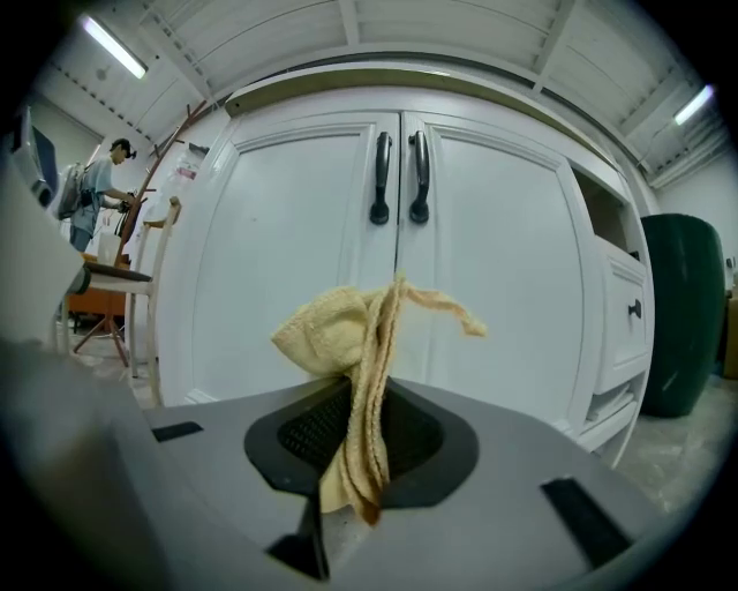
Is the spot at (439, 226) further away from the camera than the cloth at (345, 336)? yes
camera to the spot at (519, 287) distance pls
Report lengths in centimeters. I'd estimate 14.2 cm.
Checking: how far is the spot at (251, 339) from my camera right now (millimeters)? Close to 157 mm.
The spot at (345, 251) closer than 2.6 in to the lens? no
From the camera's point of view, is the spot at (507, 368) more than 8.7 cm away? yes
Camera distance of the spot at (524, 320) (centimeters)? The depth is 13.8 cm.
